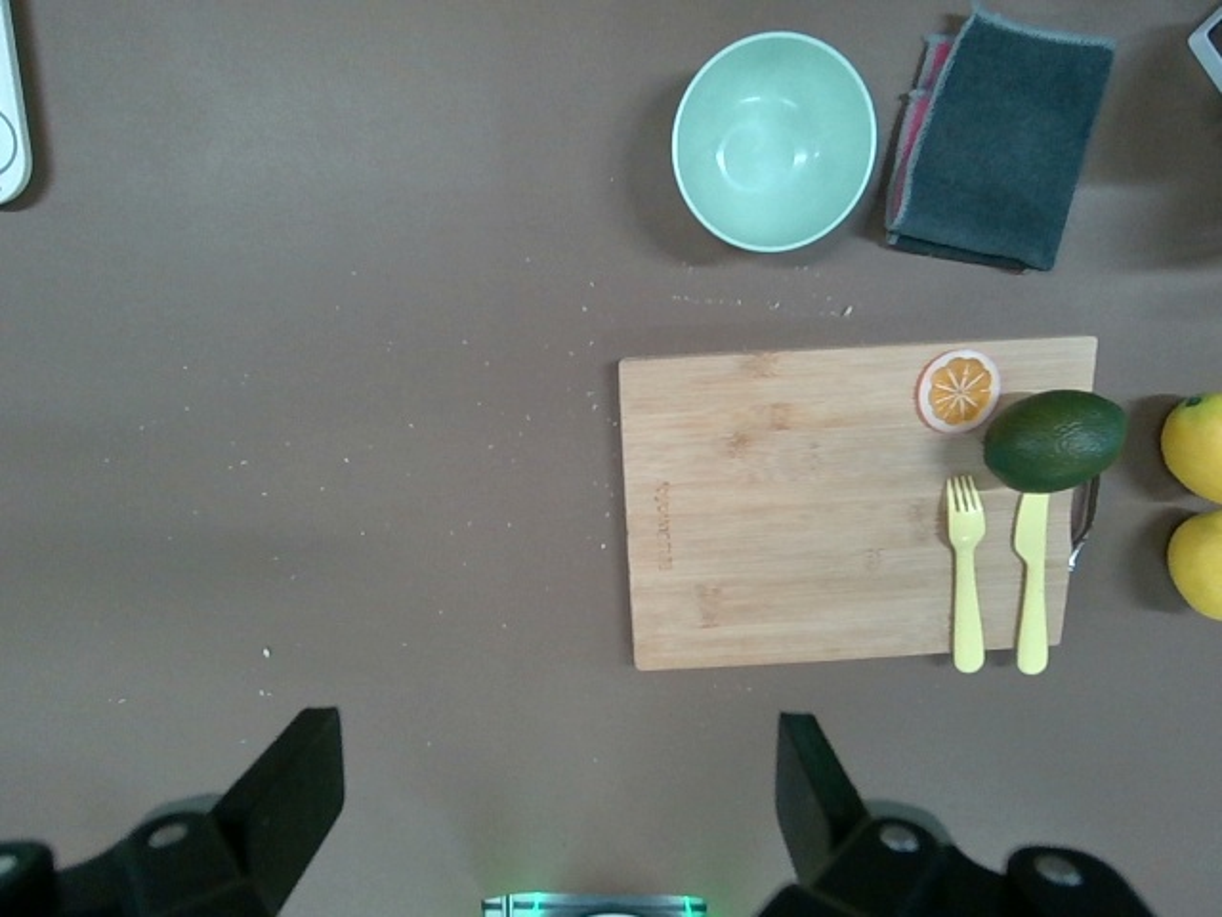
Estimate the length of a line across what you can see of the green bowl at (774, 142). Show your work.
Real size ≈ 11.8 cm
Edge pixels: (673, 142), (875, 142)
Size in the image = 875 - 673 = 202 px
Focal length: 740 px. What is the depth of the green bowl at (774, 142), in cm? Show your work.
Depth = focal length * real size / size in the image = 740 * 11.8 / 202 = 43.2 cm
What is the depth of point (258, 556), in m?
0.550
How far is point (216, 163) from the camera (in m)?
0.477
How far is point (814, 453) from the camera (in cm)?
51.7
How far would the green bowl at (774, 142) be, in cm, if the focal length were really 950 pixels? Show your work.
Depth = focal length * real size / size in the image = 950 * 11.8 / 202 = 55.5 cm
